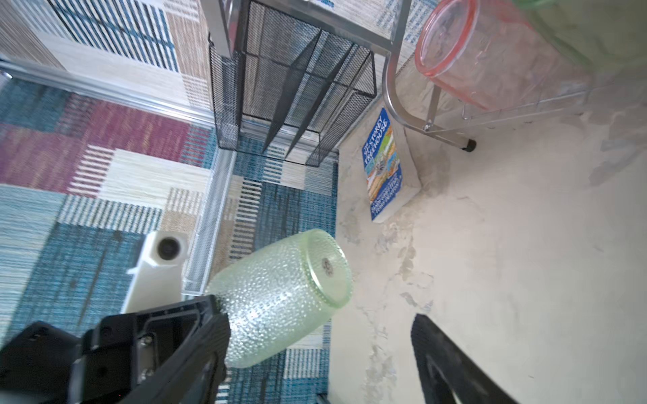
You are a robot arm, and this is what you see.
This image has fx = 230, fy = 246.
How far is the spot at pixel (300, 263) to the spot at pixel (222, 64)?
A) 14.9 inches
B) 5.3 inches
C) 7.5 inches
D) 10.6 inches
A) 14.9 inches

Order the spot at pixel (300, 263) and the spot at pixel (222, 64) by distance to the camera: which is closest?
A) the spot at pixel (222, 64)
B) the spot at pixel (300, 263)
B) the spot at pixel (300, 263)

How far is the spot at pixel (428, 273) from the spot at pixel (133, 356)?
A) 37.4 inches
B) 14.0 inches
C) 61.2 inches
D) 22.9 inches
B) 14.0 inches

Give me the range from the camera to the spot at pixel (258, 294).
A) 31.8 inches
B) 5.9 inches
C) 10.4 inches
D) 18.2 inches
B) 5.9 inches

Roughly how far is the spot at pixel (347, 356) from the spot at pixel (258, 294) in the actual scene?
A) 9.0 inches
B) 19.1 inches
B) 19.1 inches

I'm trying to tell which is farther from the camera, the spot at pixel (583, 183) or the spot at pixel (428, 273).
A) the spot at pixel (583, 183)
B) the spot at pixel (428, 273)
B) the spot at pixel (428, 273)

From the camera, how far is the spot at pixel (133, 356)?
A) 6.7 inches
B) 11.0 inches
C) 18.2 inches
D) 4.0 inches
A) 6.7 inches

